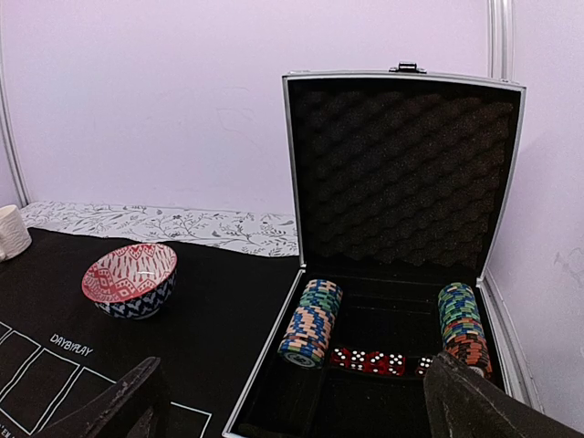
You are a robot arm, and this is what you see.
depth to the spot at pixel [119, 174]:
60.6 centimeters
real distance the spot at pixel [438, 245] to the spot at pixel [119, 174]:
62.7 centimeters
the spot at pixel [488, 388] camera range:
6.4 centimeters
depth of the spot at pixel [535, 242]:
29.3 centimeters
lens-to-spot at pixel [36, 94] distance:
57.0 centimeters
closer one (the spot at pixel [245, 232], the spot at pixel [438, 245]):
the spot at pixel [438, 245]
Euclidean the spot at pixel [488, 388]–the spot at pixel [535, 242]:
32.8 centimeters
